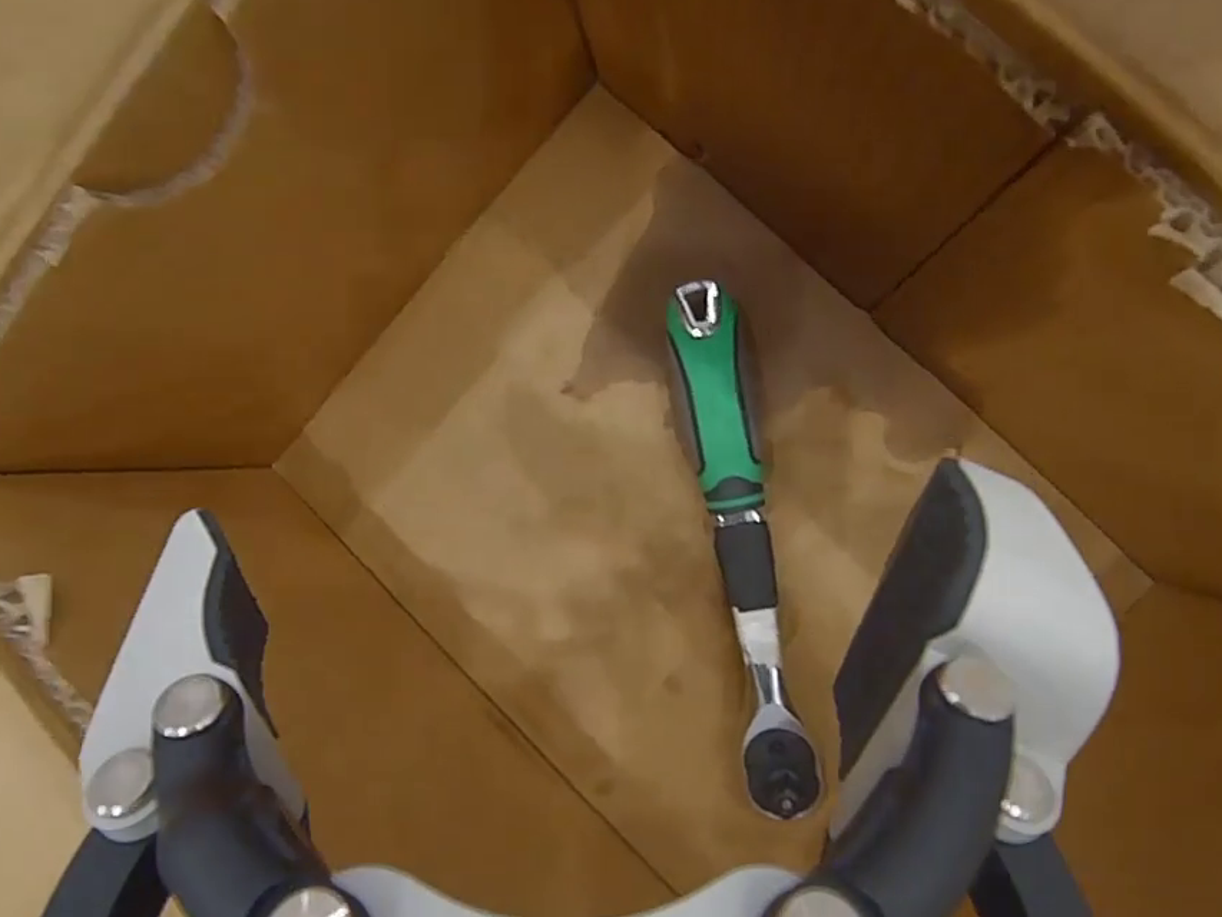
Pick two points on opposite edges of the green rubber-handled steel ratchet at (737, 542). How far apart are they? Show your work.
Physical size ~ 19.7 cm
Edges: (696, 282), (782, 818)
Size in pixels = sqrt((782 - 696)**2 + (818 - 282)**2) = 543 px
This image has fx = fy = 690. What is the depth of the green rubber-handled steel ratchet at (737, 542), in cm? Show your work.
Distance = focal length * physical size / size in pixels = 690 * 19.7 / 543 = 25.0 cm
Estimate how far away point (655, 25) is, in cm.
20.1
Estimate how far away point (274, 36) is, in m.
0.158
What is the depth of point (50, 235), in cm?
15.2
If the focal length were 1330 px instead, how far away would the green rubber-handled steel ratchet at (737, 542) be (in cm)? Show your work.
Distance = focal length * physical size / size in pixels = 1330 * 19.7 / 543 = 48.3 cm
